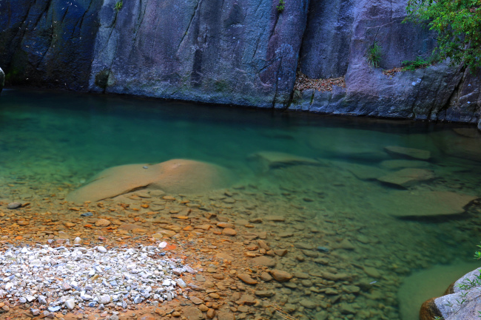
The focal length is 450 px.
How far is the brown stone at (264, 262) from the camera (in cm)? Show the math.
Opposite edges: (251, 259), (276, 262)
Actual span ≈ 25.0 cm
Span in pixels = √((276 - 251)² + (262 - 259)²) = 25 px
Depth = focal length · actual span / span in pixels = 450 · 25.0 / 25 = 450.0 cm
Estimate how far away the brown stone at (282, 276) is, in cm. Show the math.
Opposite edges: (268, 271), (292, 276)
Actual span ≈ 24.1 cm
Span in pixels = √((292 - 268)² + (276 - 271)²) = 25 px
Depth = focal length · actual span / span in pixels = 450 · 24.1 / 25 = 433.8 cm
